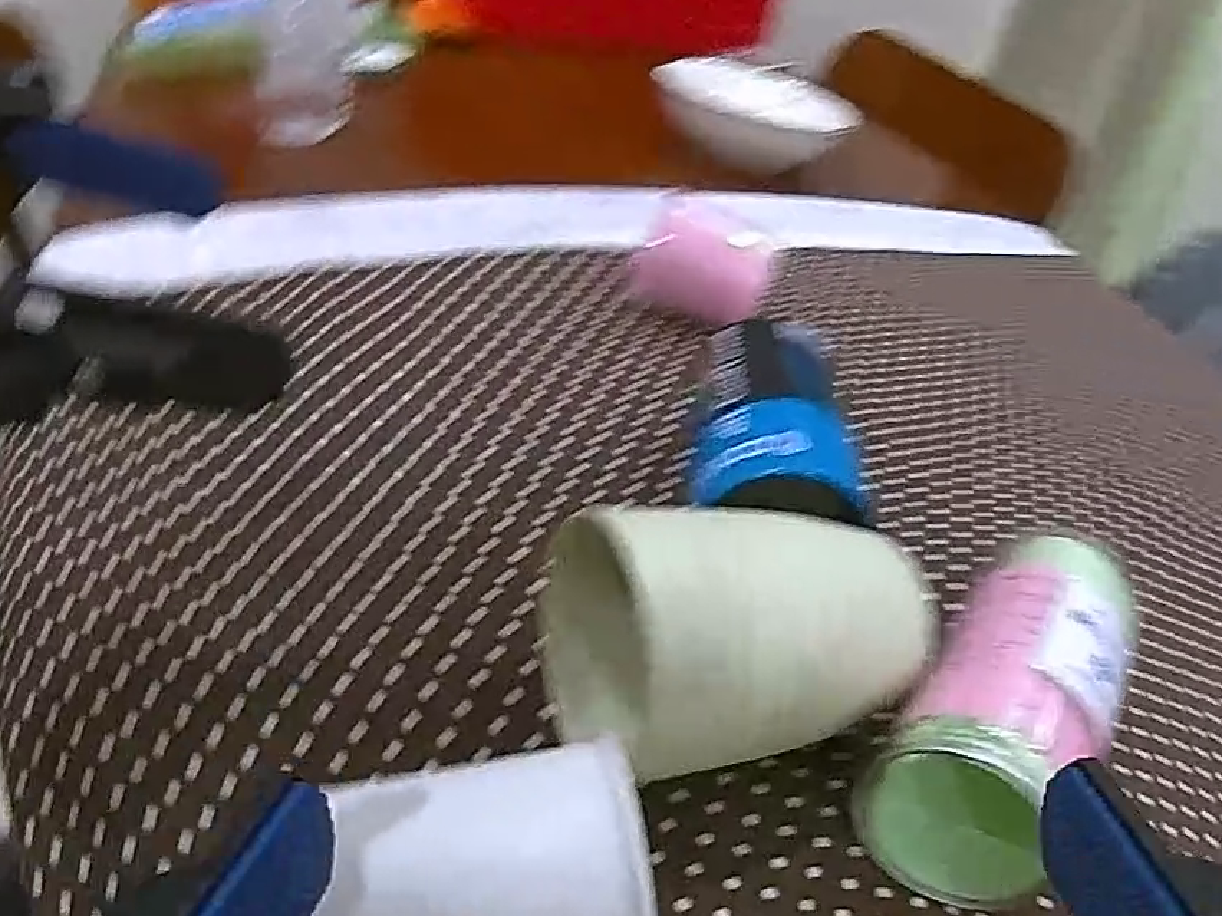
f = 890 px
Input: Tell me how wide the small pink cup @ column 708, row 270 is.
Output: Somewhere near 2.7 inches.
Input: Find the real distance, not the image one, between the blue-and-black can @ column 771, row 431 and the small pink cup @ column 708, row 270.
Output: I'd say 6.6 inches.
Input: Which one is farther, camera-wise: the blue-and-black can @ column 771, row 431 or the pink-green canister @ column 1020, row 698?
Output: That's the blue-and-black can.
